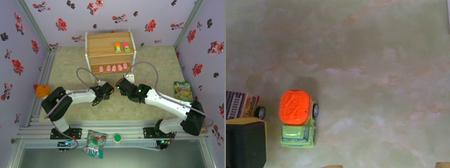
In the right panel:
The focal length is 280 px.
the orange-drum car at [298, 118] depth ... 9.7in.
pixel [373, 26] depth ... 11.3in.
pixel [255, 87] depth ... 11.8in.
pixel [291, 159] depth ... 10.7in.
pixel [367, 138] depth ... 10.3in.
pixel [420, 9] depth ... 11.0in.
